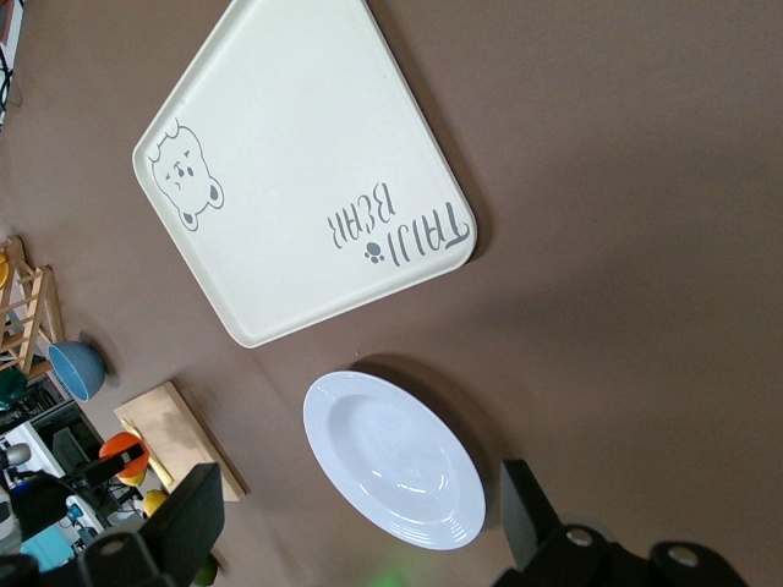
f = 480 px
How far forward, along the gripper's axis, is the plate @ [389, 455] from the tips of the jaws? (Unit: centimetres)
32.9 cm along the approach axis.

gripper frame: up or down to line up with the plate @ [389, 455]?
You'd move down.

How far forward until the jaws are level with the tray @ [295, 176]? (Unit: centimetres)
The tray @ [295, 176] is 27.7 cm ahead.

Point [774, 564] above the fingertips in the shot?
No.

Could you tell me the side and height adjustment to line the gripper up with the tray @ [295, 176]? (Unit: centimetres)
7.5 cm left and 13.5 cm up.

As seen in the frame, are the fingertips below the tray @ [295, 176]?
Yes.

